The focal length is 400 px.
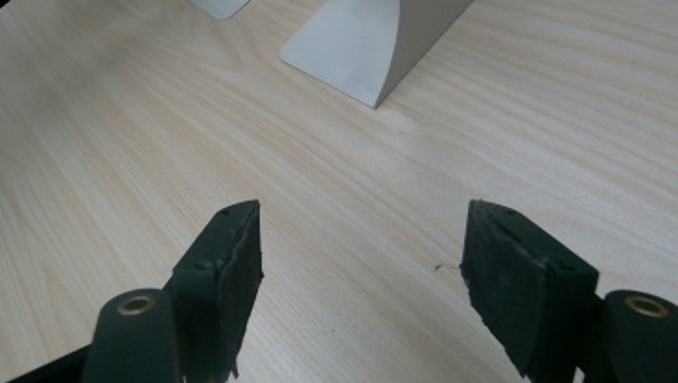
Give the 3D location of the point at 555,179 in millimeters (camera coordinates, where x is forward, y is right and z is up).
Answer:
(182, 97, 5)

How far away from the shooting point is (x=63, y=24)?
344mm

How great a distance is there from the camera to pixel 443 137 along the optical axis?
0.205 metres

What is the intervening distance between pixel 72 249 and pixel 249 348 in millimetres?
134

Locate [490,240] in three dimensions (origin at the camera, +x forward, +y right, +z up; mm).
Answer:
(86, 32, -10)

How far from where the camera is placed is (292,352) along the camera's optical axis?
0.575ft

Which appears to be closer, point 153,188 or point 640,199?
point 640,199

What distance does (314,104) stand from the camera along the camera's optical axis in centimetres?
23.5

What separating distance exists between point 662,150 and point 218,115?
230 mm

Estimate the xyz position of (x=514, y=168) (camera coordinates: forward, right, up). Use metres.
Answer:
(0.189, 0.082, 0.011)

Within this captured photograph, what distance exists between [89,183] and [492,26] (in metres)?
0.263

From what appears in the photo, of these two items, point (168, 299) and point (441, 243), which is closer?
point (168, 299)

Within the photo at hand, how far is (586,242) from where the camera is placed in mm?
167

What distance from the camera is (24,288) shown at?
228 millimetres

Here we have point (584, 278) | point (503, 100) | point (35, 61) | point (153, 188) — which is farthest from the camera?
point (35, 61)

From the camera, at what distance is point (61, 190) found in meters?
0.256

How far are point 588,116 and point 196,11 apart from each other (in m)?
0.272

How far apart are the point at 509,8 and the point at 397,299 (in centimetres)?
17.6

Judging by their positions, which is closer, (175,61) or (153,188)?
(153,188)

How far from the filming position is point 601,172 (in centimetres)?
17.8

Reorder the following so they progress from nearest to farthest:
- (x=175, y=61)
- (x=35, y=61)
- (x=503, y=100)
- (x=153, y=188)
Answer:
(x=503, y=100), (x=153, y=188), (x=175, y=61), (x=35, y=61)

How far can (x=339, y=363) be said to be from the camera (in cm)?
16.8

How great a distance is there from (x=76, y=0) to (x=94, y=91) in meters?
0.129
